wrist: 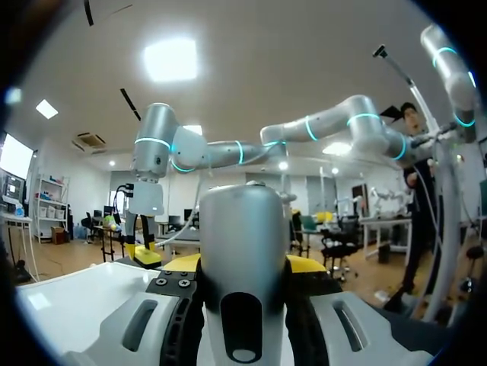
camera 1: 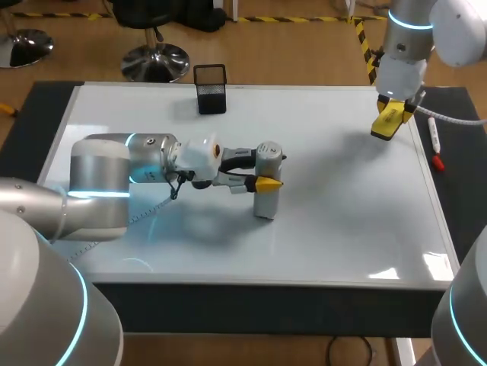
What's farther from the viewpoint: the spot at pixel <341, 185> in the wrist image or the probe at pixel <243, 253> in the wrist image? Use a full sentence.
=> For the spot at pixel <341, 185> in the wrist image versus the probe at pixel <243, 253> in the wrist image, the deeper object is the spot at pixel <341, 185> in the wrist image.
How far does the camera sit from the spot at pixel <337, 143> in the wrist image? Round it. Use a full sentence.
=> The spot at pixel <337, 143> in the wrist image sits 337 cm from the camera.
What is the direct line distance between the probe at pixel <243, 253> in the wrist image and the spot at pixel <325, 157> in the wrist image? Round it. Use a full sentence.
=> The actual distance between the probe at pixel <243, 253> in the wrist image and the spot at pixel <325, 157> in the wrist image is close to 490 cm.
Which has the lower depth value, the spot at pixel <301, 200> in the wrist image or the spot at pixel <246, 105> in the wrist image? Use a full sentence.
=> Of the spot at pixel <301, 200> in the wrist image and the spot at pixel <246, 105> in the wrist image, the lower depth value goes to the spot at pixel <246, 105> in the wrist image.
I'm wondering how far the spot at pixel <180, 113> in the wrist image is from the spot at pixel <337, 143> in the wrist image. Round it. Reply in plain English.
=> Straight-line distance, the spot at pixel <337, 143> in the wrist image to the spot at pixel <180, 113> in the wrist image: 348 cm.
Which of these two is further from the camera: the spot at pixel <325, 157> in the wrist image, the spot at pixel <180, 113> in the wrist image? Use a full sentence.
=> In terms of distance to the camera, between the spot at pixel <325, 157> in the wrist image and the spot at pixel <180, 113> in the wrist image the larger belongs to the spot at pixel <325, 157> in the wrist image.
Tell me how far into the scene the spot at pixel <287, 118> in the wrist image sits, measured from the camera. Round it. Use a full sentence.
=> From the lens, the spot at pixel <287, 118> in the wrist image is about 264 cm away.
